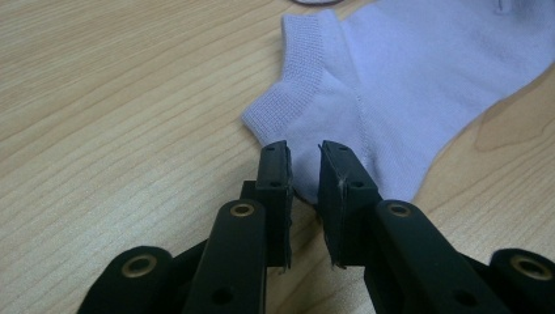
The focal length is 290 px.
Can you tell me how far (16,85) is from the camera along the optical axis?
5.11 inches

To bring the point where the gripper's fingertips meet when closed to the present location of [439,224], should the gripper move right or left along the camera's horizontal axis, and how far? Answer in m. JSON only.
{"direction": "right", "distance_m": 0.053}

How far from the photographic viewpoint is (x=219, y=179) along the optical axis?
114 mm

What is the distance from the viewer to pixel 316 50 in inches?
4.71

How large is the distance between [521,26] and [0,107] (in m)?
0.256

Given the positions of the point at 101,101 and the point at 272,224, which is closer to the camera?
the point at 272,224

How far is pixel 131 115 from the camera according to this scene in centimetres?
12.5

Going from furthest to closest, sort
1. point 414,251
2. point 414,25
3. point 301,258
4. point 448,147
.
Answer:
point 414,25 > point 448,147 > point 301,258 > point 414,251

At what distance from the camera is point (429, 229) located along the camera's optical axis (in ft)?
0.198

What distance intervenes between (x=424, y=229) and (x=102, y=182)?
0.113 meters

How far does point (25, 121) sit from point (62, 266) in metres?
0.068

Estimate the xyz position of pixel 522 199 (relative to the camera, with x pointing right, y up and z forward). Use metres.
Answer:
(0.100, -0.017, 0.114)

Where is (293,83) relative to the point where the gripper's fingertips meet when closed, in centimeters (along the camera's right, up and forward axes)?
(-0.3, 3.7, 0.1)

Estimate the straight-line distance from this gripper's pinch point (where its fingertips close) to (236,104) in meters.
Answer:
0.045

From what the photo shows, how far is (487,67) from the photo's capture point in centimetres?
13.3

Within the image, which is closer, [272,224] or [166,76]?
[272,224]

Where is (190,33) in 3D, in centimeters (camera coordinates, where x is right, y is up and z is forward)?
(-4.5, 6.4, 14.7)

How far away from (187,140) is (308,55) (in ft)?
0.204

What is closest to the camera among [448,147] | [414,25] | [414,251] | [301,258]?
[414,251]

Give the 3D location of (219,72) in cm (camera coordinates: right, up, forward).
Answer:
(-2.8, 4.1, 13.7)

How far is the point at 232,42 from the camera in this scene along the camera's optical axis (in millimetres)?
145

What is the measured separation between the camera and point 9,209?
0.348 ft

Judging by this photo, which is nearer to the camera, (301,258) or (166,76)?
(301,258)

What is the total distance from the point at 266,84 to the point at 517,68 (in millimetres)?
124

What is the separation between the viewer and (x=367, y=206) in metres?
0.072

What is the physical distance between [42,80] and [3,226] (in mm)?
68

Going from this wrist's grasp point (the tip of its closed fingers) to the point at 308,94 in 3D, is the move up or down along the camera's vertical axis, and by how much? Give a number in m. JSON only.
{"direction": "up", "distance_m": 0.032}
